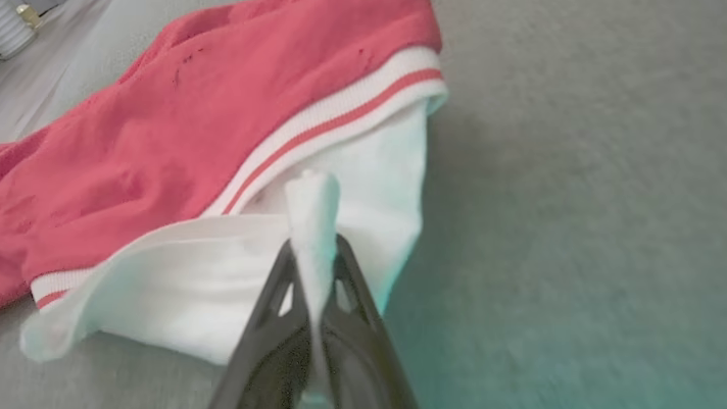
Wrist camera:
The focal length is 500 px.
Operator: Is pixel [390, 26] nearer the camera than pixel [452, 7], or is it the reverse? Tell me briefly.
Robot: In the depth comparison of pixel [390, 26] and pixel [452, 7], the closer one is pixel [390, 26].
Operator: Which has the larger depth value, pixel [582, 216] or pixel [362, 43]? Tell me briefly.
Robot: Looking at pixel [582, 216] and pixel [362, 43], the one further back is pixel [362, 43].
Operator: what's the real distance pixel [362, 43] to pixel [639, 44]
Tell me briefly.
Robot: Going straight from pixel [362, 43] to pixel [639, 44] covers 8.2 centimeters.
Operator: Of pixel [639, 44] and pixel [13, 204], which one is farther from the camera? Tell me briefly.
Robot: Between pixel [13, 204] and pixel [639, 44], the one lying at greater depth is pixel [13, 204].
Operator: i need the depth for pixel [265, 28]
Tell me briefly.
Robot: Pixel [265, 28] appears at a camera distance of 18.5 centimeters.
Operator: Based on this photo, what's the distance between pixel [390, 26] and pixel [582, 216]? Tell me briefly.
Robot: The straight-line distance between pixel [390, 26] and pixel [582, 216] is 7.8 centimeters.
